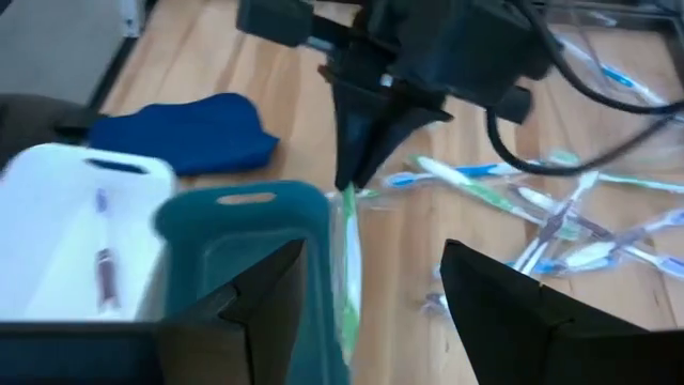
Input: What is the forward (approach-axis) distance from the jaw tips to the teal bin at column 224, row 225? A rough figure will do. Reply in plain English.
Output: About 209 millimetres, forward only.
Input: Sideways adjustment for the teal bin? A rough figure will do. Reply in plain English.
Output: Close to 125 millimetres left.
